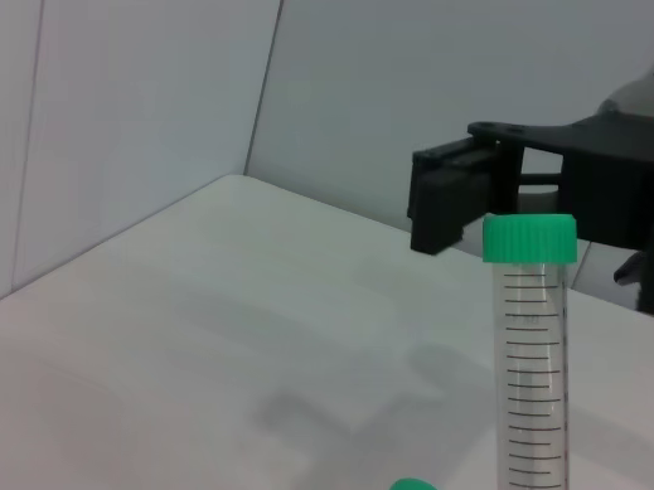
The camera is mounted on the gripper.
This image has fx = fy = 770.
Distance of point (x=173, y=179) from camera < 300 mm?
No.
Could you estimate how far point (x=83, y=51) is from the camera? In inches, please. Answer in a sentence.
Seen from the camera, point (x=83, y=51) lies at a depth of 20.0 in.
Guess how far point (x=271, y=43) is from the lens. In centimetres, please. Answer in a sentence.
From where the picture was taken, point (x=271, y=43) is about 81.4 cm away.
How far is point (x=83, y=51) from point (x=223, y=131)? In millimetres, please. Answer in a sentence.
Taking depth into account, point (x=83, y=51) and point (x=223, y=131) are 273 mm apart.
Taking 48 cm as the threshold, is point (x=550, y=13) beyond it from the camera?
Yes.
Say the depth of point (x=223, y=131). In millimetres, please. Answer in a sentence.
From where the picture was taken, point (x=223, y=131) is about 776 mm away.
